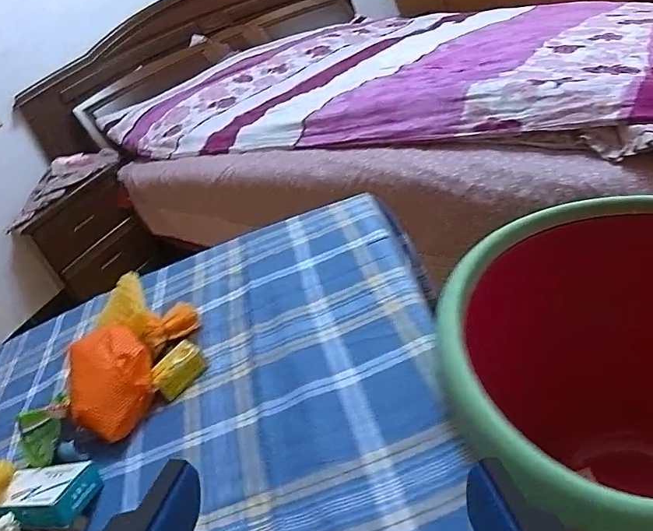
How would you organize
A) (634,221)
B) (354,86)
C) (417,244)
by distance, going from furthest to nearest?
(354,86)
(417,244)
(634,221)

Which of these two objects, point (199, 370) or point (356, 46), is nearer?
point (199, 370)

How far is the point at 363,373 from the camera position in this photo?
28.1 cm

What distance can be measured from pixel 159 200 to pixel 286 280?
130.1 cm

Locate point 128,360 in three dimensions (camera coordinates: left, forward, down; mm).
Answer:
(139, 309, 63)

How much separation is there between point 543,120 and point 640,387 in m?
0.45

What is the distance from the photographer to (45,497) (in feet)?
0.75

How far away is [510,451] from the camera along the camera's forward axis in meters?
0.17

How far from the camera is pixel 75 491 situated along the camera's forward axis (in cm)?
24.1

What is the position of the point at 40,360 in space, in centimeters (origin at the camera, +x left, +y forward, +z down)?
(31.9, 45.5, 9.3)

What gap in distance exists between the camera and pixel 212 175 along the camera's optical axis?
1.26 metres

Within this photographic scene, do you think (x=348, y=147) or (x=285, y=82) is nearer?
(x=348, y=147)

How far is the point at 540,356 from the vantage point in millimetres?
330

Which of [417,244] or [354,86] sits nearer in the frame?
[417,244]

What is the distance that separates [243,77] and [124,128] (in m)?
0.55

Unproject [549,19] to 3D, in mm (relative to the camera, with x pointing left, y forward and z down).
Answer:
(-756, 1384, -893)

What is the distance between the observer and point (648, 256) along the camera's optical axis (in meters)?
0.29

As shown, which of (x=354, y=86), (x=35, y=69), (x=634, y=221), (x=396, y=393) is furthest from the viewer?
(x=35, y=69)

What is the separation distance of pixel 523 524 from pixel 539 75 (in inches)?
32.11

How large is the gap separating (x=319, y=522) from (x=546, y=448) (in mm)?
251

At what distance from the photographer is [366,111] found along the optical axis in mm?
948

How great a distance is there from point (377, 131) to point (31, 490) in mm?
818

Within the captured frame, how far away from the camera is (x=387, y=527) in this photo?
0.19m
